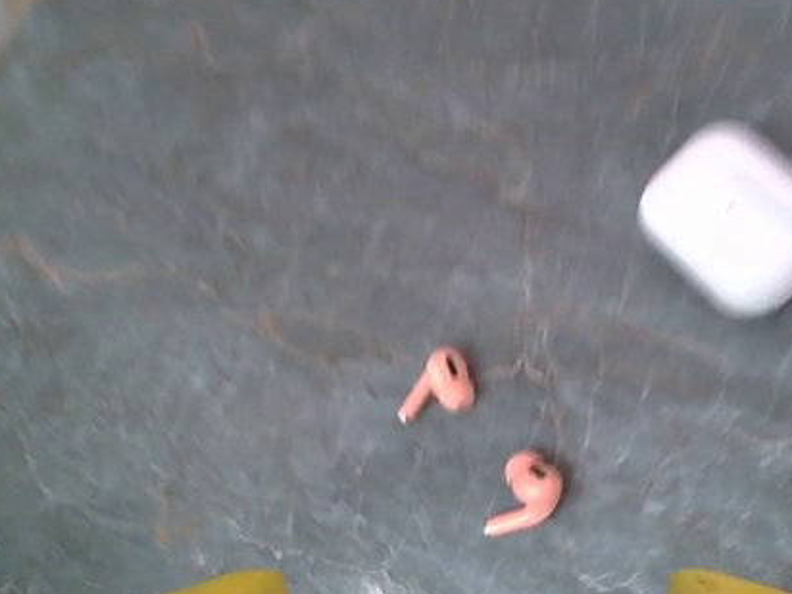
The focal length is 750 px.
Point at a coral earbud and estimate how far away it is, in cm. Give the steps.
Location: (533, 479)
Opposite edges: (517, 529), (542, 456)
Apparent size = √((542 − 517)² + (529 − 456)²) = 77 px
Actual size ≈ 2.6 cm
Distance = focal length × actual size ÷ apparent size = 750 × 2.6 ÷ 77 = 25.3 cm
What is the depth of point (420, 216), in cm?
30.5
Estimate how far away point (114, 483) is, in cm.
34.2
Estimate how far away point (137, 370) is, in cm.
35.4
